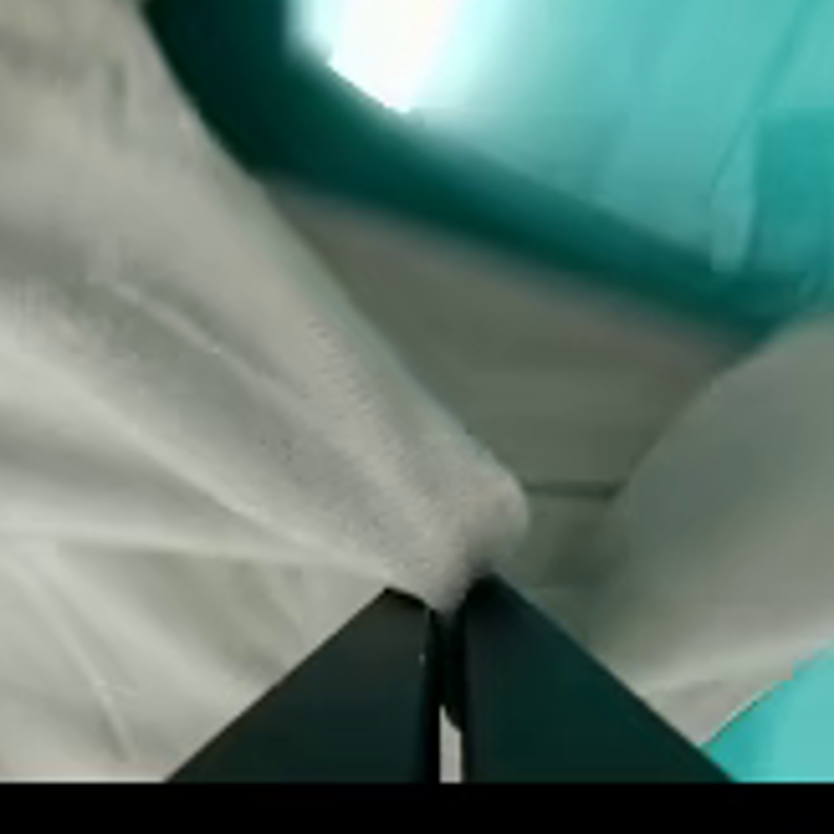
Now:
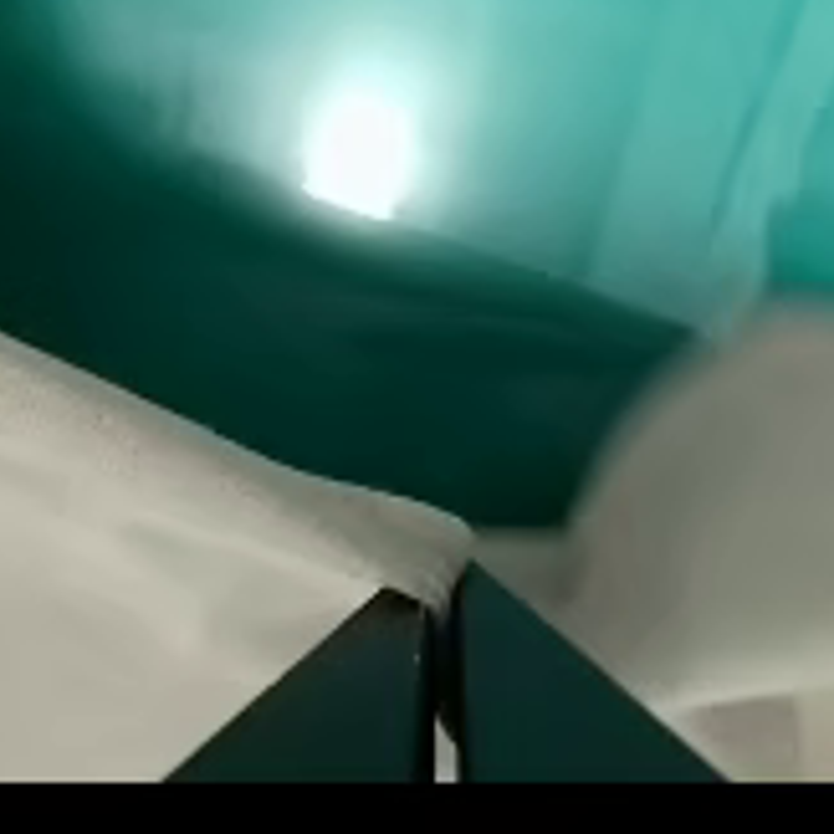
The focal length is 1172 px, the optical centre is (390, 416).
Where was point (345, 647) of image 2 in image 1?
on the gripper
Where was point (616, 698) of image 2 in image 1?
on the gripper
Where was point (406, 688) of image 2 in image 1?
on the gripper
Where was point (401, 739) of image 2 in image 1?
on the gripper
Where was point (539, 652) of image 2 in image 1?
on the gripper
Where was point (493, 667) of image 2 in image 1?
on the gripper
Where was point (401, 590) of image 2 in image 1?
on the gripper
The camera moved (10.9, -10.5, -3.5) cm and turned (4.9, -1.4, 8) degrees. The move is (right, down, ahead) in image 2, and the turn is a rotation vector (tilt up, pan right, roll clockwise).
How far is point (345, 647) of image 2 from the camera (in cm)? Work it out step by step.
Match in image 1: it moves with the camera, so can't triangulate
Depth by eye ~ 13.3 cm
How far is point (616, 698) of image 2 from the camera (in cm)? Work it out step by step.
Match in image 1: it moves with the camera, so can't triangulate
Depth by eye ~ 11.8 cm
